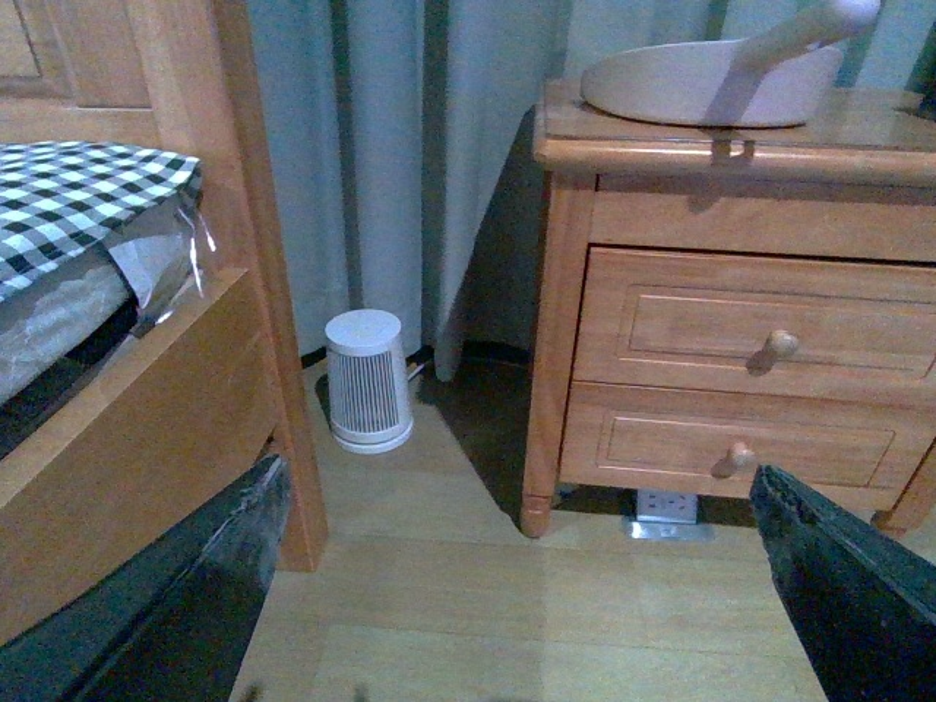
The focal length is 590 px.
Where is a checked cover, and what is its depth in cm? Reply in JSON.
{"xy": [81, 192], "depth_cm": 34.5}
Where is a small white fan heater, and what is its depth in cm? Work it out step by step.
Pixel: (367, 382)
Edge pixels: (357, 311), (375, 454)
Size in the image = √((375 - 357)² + (454 - 311)²) = 144 px
Real size ≈ 22.3 cm
Depth = focal length × real size / size in the image = 590 × 22.3 / 144 = 91.4 cm
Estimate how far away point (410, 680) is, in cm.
61.4
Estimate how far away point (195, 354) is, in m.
0.411
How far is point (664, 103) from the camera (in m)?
0.509
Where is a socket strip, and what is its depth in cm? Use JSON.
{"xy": [667, 509], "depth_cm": 78.3}
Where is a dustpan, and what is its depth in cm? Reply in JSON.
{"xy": [704, 81], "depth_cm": 48.6}
